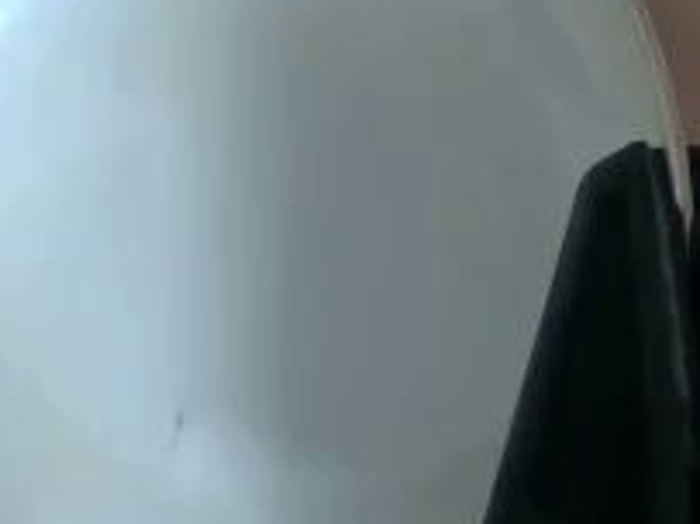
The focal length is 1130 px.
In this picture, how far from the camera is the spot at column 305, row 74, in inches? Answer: 6.9 inches
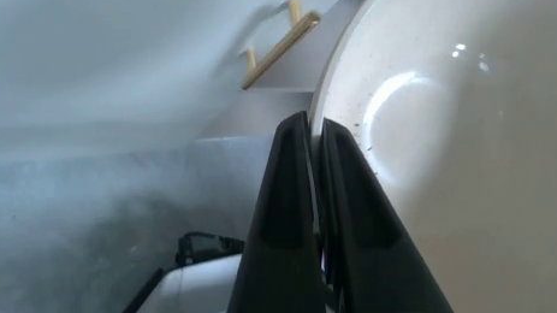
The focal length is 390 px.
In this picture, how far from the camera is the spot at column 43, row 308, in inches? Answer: 29.9 inches
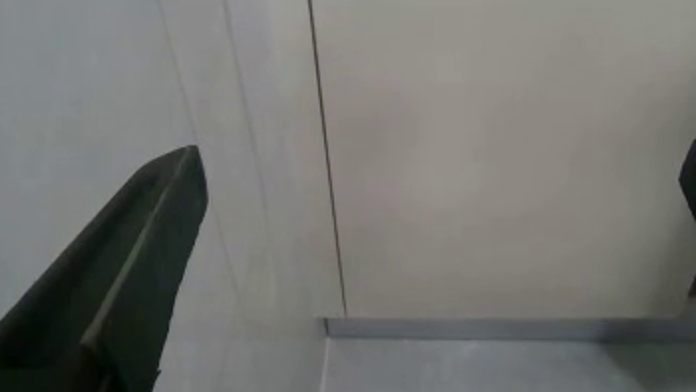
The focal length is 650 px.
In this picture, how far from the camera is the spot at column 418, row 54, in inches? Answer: 21.3 inches
